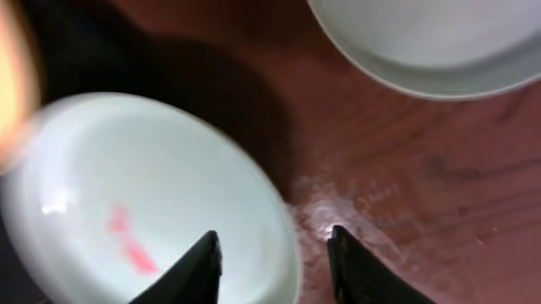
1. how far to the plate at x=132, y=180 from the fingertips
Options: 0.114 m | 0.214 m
0.114 m
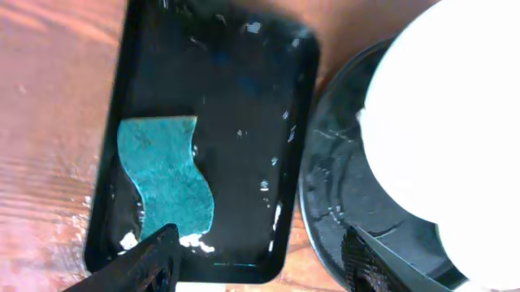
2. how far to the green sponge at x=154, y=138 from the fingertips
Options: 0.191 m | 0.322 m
0.191 m
